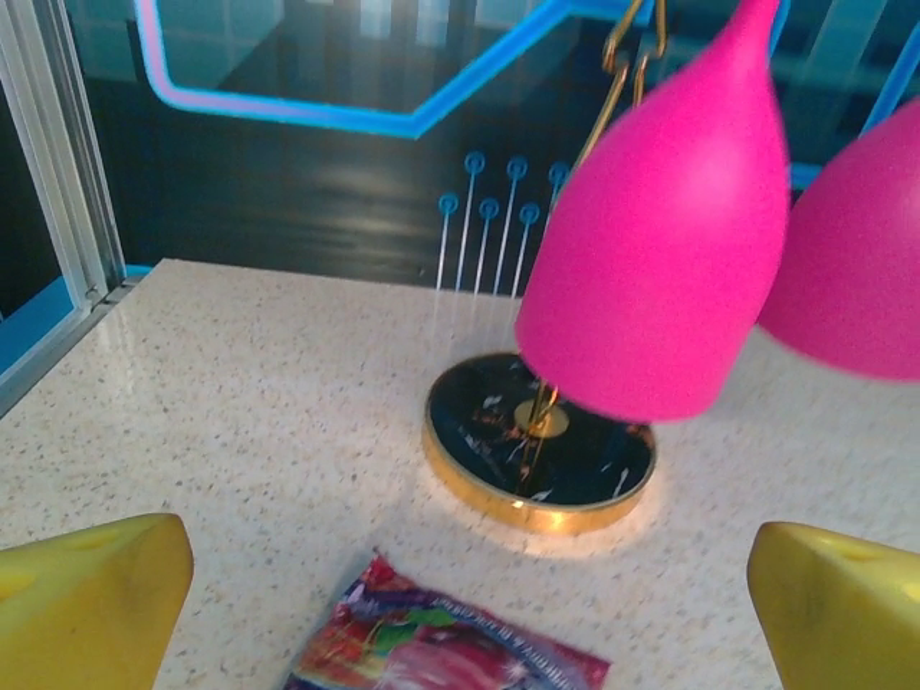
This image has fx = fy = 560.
How much space is there between your fingertips and the snack packet at (446, 660) (mm)? Digits only.
164

The pink goblets at (656, 243) — how much sideways and how much up or down to line up (mm)? Digits only. Use signs: + is left and down.
(-55, -24)

How far does the pink goblets at (656, 243) lie from the point of view of this shot (mm)? Digits only.
165

